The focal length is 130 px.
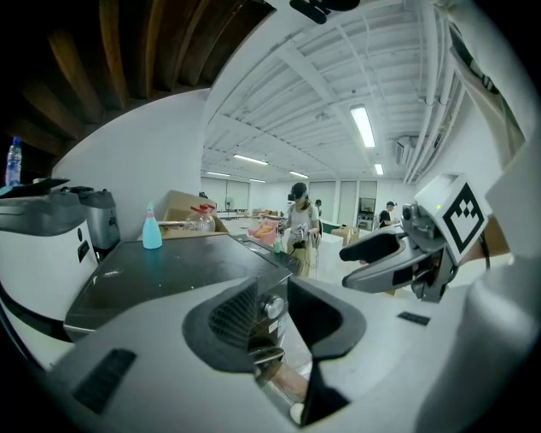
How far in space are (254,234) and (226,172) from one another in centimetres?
363.2

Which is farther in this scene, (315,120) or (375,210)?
(375,210)

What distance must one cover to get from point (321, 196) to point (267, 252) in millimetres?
4987

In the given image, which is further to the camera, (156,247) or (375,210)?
(375,210)

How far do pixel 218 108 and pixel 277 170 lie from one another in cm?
387.8

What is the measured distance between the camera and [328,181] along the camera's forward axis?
5385mm

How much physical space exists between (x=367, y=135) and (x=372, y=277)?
2.464 m

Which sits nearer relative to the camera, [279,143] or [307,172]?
[279,143]

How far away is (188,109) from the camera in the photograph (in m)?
1.157

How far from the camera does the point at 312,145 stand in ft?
10.110

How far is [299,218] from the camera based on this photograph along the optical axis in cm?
151.8

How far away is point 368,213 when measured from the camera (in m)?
4.827

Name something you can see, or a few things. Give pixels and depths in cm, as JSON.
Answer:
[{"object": "dial", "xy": [271, 306], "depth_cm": 29.1}, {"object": "person", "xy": [300, 225], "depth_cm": 150.3}]

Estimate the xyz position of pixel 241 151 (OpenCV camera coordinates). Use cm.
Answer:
(-94.3, -212.9, 391.1)

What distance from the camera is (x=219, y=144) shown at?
3.399 meters

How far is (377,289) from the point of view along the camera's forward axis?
104 mm

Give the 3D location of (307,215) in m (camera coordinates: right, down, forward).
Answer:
(0.440, -0.010, 1.489)

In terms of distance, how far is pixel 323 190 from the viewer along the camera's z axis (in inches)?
215.36
